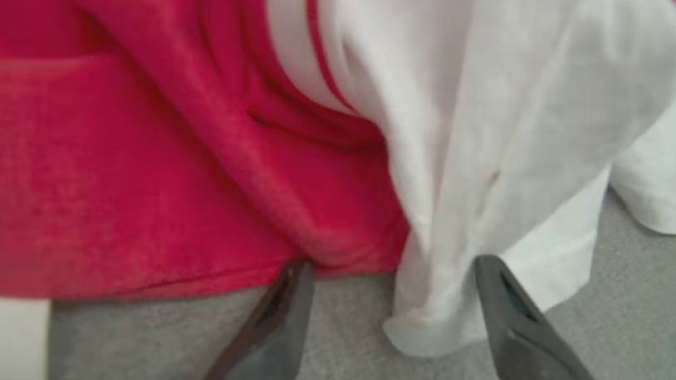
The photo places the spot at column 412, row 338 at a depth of 96 mm.
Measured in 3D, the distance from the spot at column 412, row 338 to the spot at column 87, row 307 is 70 mm.
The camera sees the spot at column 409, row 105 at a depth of 79 mm.
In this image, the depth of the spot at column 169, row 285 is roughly 91 mm.
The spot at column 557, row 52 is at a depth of 68 mm.
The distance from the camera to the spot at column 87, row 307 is 87 mm.
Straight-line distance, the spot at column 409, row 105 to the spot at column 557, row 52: 28 mm.
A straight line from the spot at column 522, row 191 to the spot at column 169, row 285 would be 78 mm long.
